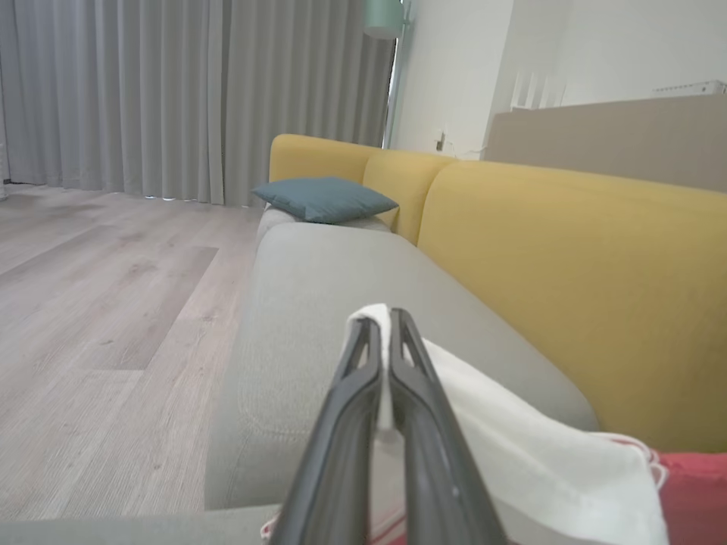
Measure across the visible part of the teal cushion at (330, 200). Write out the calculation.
True size ≈ 55.5 cm
Endpoints: (263, 200), (391, 200)
Apparent size = 391 − 263 = 128 px
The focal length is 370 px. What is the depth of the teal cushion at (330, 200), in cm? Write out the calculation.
Distance = focal length × true size / apparent size = 370 × 55.5 / 128 = 160.4 cm
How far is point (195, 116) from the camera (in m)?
2.985
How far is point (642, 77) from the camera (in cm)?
120.7
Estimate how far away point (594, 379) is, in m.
0.625
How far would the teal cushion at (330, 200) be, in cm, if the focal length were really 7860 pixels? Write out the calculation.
Distance = focal length × true size / apparent size = 7860 × 55.5 / 128 = 3408.0 cm
